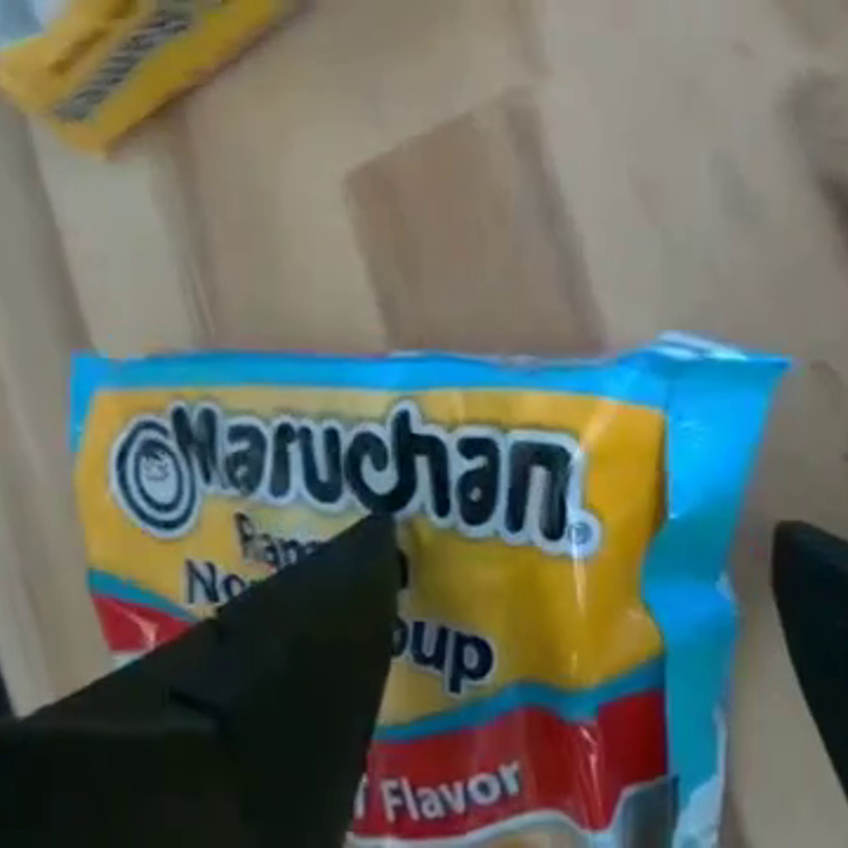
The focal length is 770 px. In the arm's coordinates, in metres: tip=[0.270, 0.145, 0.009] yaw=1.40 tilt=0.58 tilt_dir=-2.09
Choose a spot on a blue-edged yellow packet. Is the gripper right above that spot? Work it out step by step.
Blue-edged yellow packet: at (422, 578)
Where the gripper would land: (593, 554)
Gap right in the image: about -0.019 m
Gap up in the image: about -0.003 m
Image right, in the arm's axes = (cos(yaw), sin(yaw)) = (cos(1.40), sin(1.40)) = (0.170, 0.985)
Image up, in the arm's axes = (-sin(yaw), cos(yaw)) = (-0.985, 0.170)
Move = gap right * image right + gap up * image up = -0.019 * (0.170, 0.985) + (-0.003) * (-0.985, 0.170) = (0.000, -0.019) m
New position = tip + move = (0.270, 0.145) + (0.000, -0.019) = (0.270, 0.126) m
Length of the move = sqrt(0.000^2 + (-0.019)^2) = 0.019 m
Lined up (within 0.02 m)? 0.019 < 0.02, so yes
